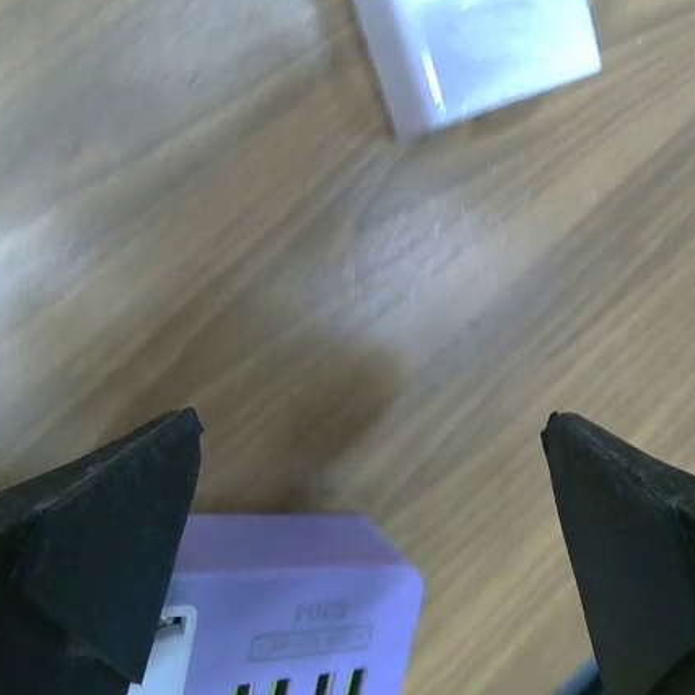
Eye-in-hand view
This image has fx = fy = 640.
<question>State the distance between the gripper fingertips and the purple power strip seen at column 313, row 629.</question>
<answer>53 millimeters</answer>
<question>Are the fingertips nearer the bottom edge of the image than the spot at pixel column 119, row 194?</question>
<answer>yes</answer>
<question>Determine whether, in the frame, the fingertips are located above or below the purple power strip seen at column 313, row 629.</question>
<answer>above</answer>
